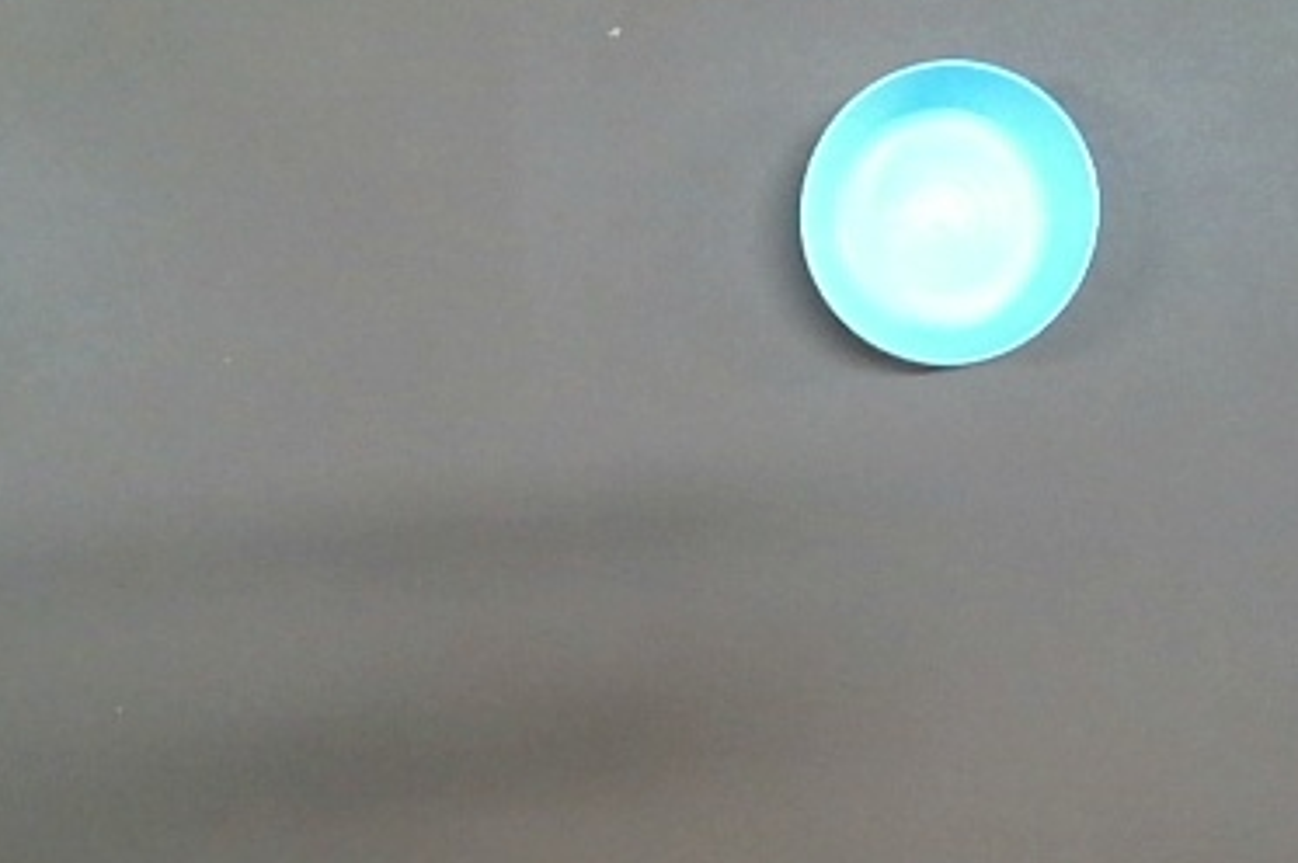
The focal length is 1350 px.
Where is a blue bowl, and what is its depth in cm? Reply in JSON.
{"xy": [948, 203], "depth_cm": 58.1}
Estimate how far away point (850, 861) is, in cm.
63.9
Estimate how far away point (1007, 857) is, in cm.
63.5
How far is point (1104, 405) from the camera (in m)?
0.595
